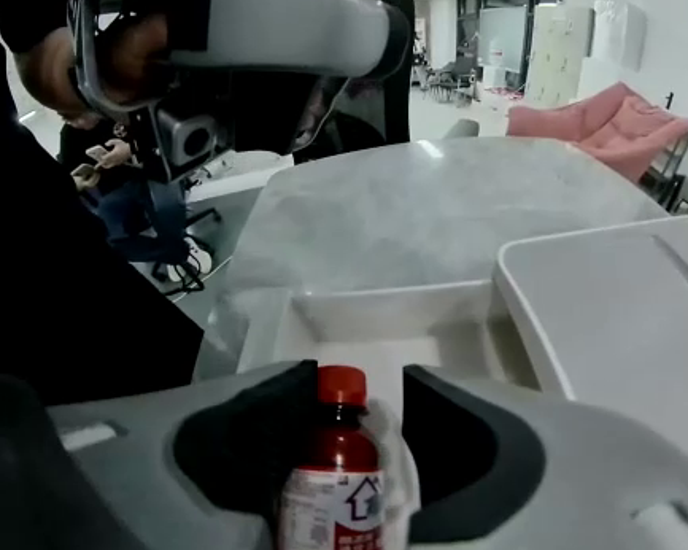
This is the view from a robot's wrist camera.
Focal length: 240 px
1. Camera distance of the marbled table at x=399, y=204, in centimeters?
Maybe 28.4 cm.
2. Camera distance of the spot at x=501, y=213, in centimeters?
Maybe 24.5 cm.
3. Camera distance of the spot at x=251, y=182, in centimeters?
Maybe 195.0 cm.
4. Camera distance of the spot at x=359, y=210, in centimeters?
Maybe 28.9 cm.
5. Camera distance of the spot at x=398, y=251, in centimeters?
Maybe 23.9 cm.
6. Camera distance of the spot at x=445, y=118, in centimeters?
Maybe 322.5 cm.
